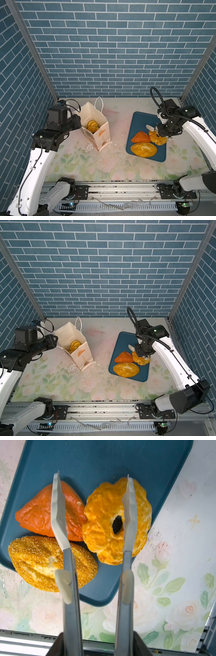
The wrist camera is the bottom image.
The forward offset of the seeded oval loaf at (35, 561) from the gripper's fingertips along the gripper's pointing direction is 5.8 inches.
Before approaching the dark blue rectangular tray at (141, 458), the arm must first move 3.4 inches to the right and 5.2 inches up.
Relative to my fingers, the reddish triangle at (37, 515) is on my left.
